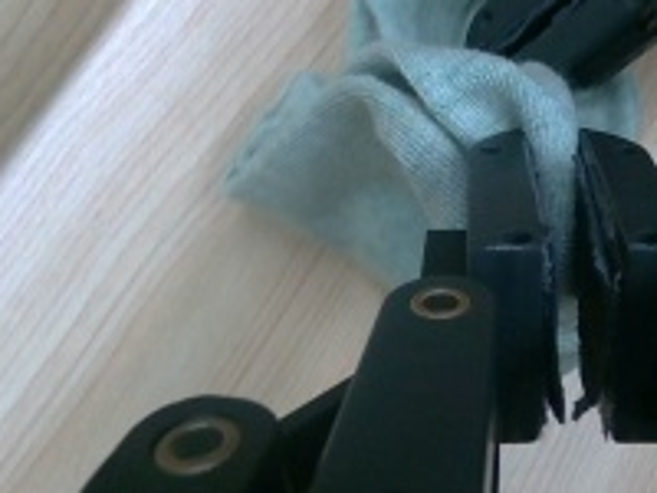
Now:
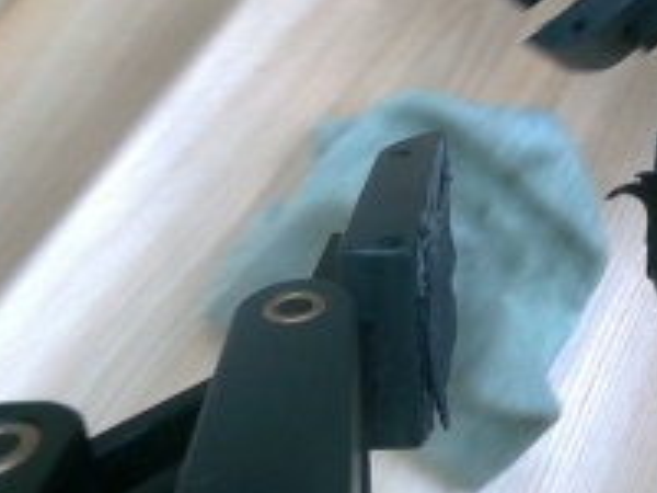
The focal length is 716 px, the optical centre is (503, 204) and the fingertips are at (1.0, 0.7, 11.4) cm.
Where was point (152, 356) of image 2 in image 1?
[172, 236]
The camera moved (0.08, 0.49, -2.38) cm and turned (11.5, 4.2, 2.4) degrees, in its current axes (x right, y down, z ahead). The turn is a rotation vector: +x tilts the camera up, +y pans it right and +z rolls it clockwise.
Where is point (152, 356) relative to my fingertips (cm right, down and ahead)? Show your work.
Match in image 1: (172, 236)
Lens distortion: small
Without the rotation = (172, 236) rotated by (-11.5, -4.2, -2.4) degrees = (99, 404)
Disparity in x = 99 − 152 = -53 px
Pixels from centre = 99 − 503 = -404 px
Depth = (focal length × move right − pixels from centre × move ahead) ÷ disparity = (716 × 0.08 − (-404) × (-2.38)) ÷ (-53) = (57.28 − 961.52) ÷ (-53) = -904.24 ÷ (-53) = 17.1 cm
Right of the camera = (x − centre x) × depth ÷ focal length = (152 − 503) × 17.1 ÷ 716 = -8.4 cm
Down from the camera = (y − centre y) × depth ÷ focal length = (356 − 204) × 17.1 ÷ 716 = 3.6 cm
From the fingertips = (right, down, depth) − fingertips = (-8.4, 3.6, 17.1) − (1.0, 0.7, 11.4) = (-9.4, 2.9, 5.7) cm
Between the fingers? no
